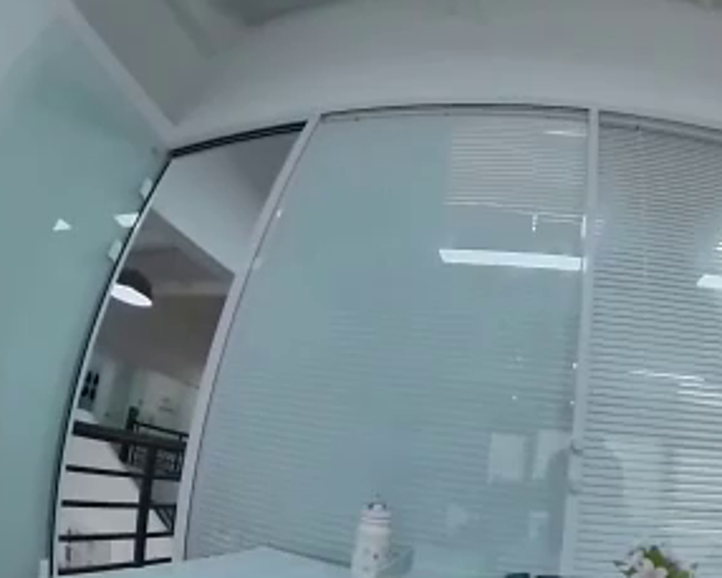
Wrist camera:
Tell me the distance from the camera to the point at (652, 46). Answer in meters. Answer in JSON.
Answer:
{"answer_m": 1.33}
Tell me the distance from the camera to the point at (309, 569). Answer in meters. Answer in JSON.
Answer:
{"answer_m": 0.81}
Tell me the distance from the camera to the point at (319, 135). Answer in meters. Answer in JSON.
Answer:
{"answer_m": 1.69}
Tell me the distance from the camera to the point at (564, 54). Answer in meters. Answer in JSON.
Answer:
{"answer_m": 1.45}
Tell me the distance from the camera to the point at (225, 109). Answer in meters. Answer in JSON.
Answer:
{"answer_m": 2.12}
